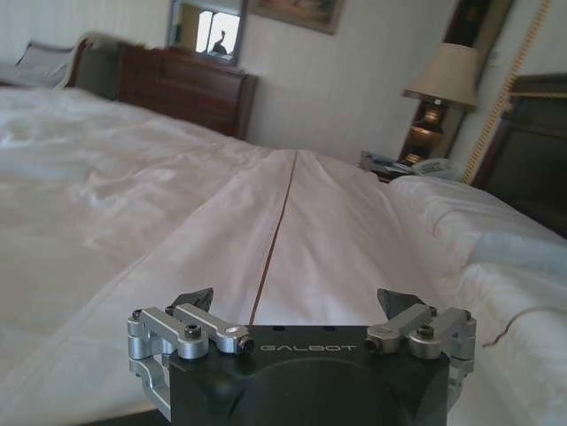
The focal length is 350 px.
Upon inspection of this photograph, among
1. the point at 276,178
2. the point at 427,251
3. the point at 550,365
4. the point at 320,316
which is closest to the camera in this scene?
the point at 320,316

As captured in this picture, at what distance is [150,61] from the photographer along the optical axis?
304.1 centimetres

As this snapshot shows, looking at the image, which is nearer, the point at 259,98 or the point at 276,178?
the point at 276,178

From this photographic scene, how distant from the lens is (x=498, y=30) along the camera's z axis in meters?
2.093

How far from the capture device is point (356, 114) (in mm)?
3483

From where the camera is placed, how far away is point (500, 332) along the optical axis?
0.624 m

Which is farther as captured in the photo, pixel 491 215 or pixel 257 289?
pixel 491 215

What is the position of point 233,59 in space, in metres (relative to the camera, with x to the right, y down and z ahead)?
(-0.451, -1.523, 3.395)

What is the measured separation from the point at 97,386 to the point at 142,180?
1.977 feet

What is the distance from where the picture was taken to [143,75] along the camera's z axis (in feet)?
10.128

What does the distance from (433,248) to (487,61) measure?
1.683 meters

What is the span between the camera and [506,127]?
5.325 ft

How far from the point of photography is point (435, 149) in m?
2.270

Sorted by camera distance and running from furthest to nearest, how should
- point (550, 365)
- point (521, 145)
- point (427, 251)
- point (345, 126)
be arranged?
1. point (345, 126)
2. point (521, 145)
3. point (427, 251)
4. point (550, 365)

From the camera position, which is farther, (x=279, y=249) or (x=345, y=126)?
(x=345, y=126)

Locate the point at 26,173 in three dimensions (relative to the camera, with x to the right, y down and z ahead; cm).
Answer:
(-53.9, -8.8, 73.2)

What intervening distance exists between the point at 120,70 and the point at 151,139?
7.614 feet

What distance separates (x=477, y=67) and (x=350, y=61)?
4.952 ft

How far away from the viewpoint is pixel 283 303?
0.449 m

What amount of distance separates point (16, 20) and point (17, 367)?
14.948ft

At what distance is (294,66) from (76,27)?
2252 mm

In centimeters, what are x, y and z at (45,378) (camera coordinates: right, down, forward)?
(-21.6, 15.1, 31.7)

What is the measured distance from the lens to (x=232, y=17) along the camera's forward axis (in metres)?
3.274
